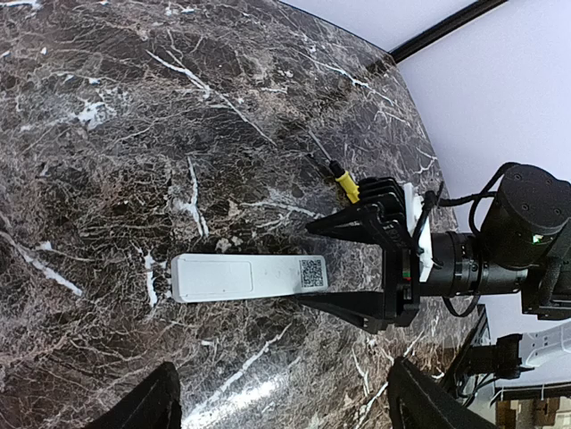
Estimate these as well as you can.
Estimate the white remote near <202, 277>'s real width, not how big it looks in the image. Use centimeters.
3.4 centimeters

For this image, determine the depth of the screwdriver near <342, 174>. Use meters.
0.367 meters

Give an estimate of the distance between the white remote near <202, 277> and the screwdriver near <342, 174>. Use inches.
8.8 inches

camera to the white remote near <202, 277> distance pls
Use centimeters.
21.7 centimeters

